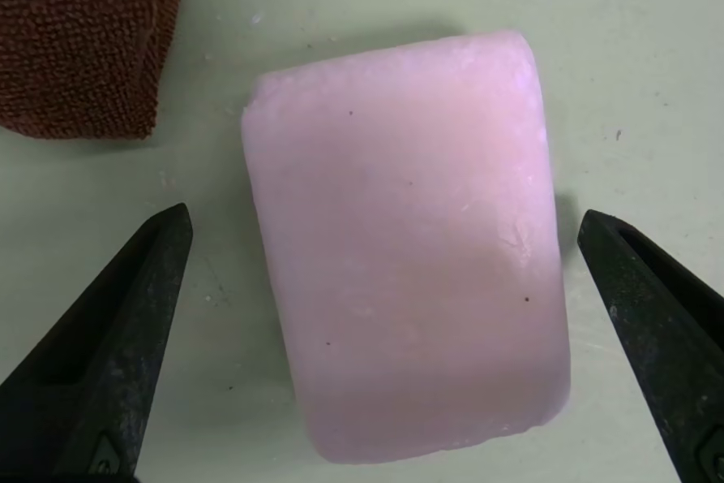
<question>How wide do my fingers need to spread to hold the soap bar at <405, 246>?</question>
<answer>Just about 2.3 inches.</answer>
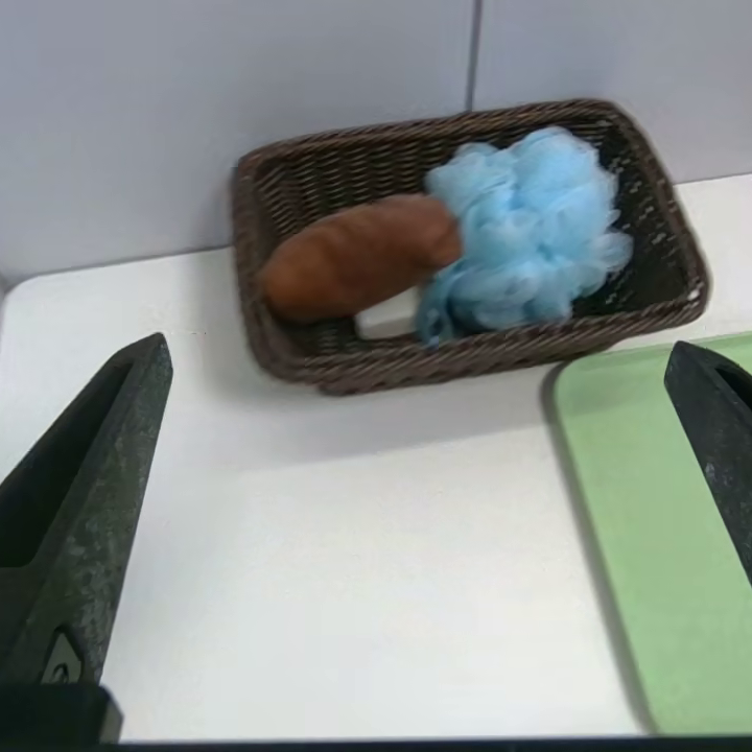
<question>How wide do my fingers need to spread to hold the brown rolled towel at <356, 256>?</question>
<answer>Just about 2.6 inches.</answer>
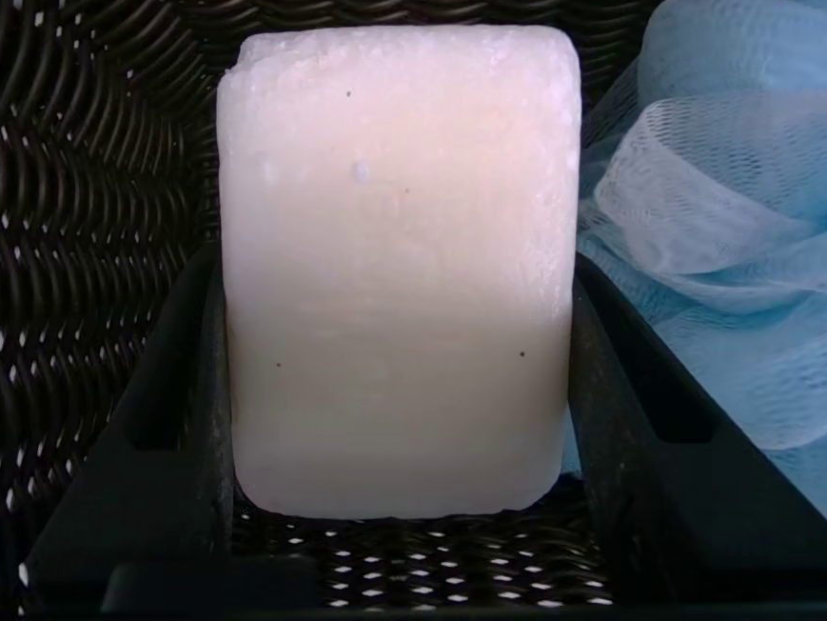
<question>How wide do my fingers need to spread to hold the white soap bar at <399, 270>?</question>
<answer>Just about 2.4 inches.</answer>
